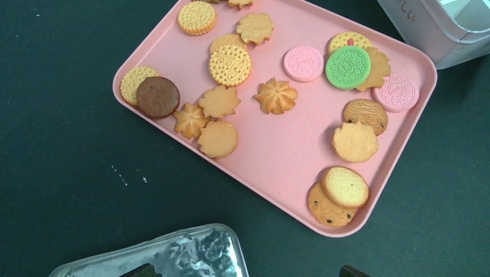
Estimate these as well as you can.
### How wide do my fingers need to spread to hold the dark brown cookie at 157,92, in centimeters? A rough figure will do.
4 cm wide.

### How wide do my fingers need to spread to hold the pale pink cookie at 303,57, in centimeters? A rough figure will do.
4 cm wide.

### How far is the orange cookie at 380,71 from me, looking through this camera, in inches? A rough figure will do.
Close to 10 in.

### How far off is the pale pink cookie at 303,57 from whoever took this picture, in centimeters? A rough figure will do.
Close to 28 cm.

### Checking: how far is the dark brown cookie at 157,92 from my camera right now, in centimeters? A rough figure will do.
Depth: 26 cm.

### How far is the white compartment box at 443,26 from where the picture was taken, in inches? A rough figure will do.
It's 9 in away.

